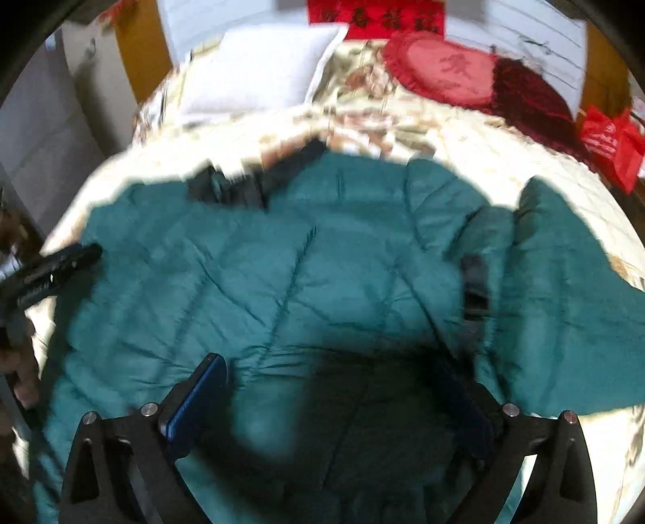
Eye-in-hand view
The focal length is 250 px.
[INFO] distance from camera to the jacket at (323,273): 0.150 m
[INFO] estimated 3D distance, the jacket at (323,273) to the spot at pixel (248,400): 0.084 m
[INFO] range to the spot at pixel (241,467): 0.088 m
